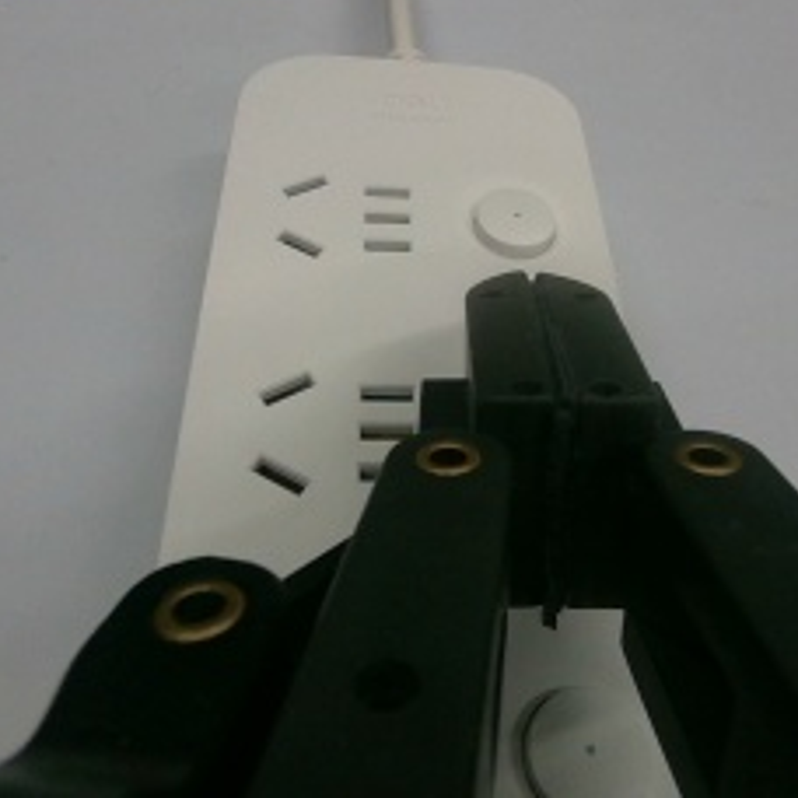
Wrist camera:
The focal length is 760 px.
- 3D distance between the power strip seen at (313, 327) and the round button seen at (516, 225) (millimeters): 39
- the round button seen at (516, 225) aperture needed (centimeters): 1.4
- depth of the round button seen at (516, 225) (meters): 0.130
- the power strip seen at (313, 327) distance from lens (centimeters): 11.5
